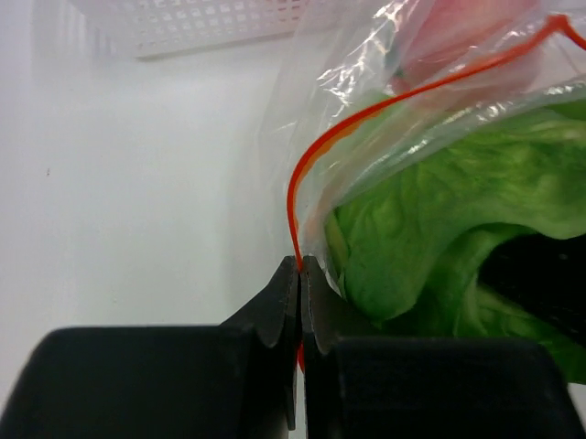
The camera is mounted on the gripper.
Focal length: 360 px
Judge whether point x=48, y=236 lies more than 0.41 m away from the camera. No.
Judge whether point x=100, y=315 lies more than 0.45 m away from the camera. No.
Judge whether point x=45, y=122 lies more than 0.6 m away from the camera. No.
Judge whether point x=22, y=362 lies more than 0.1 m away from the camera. Yes.
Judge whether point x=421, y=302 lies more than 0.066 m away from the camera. Yes.
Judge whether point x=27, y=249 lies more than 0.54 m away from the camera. No.
